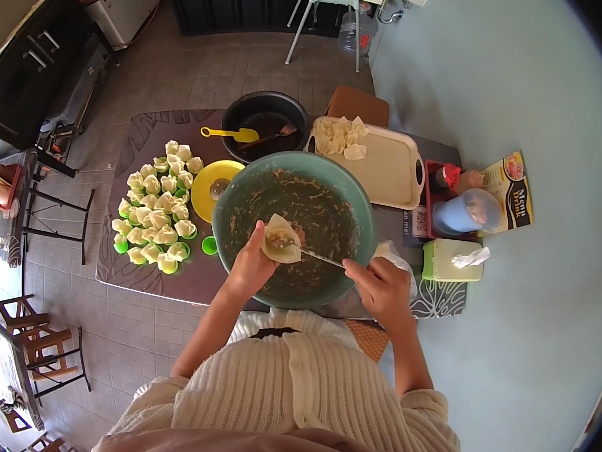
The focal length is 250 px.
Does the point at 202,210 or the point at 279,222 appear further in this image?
the point at 202,210

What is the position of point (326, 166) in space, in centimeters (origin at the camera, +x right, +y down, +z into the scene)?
(6.2, -14.0, 56.9)

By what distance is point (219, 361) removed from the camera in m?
0.24

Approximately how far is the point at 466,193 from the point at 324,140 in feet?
1.41

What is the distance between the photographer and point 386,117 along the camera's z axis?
108.9 centimetres

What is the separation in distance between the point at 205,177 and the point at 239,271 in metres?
0.41

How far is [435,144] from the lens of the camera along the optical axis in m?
0.76

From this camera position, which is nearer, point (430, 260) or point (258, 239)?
point (258, 239)

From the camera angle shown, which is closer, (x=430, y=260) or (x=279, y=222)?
(x=279, y=222)

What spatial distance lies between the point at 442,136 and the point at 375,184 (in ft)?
1.58

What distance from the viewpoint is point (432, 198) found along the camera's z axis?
0.71m

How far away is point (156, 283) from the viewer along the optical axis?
585mm

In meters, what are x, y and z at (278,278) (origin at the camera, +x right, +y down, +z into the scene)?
(-0.056, 0.133, 0.616)

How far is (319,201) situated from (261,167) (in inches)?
7.88

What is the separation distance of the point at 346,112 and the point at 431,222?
0.63 metres

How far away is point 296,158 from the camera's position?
1.820 feet

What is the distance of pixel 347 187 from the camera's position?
573 millimetres

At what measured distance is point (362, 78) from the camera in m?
1.66

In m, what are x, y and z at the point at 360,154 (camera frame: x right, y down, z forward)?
(0.179, -0.210, 0.689)

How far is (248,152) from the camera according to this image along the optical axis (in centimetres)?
67.3

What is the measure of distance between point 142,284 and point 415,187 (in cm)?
86.6
